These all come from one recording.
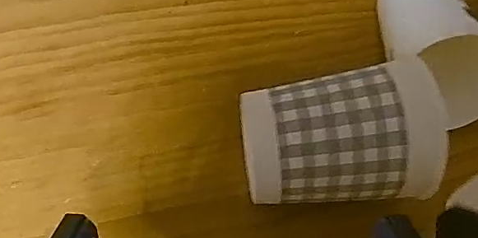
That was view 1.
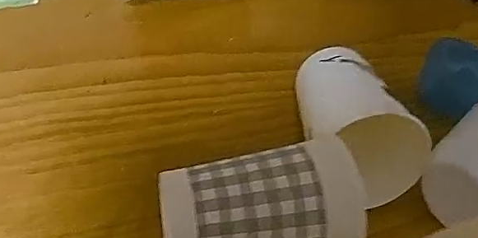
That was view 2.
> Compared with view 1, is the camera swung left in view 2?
no
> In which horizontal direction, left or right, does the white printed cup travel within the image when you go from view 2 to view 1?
right
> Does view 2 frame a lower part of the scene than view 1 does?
no
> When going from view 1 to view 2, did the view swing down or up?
up
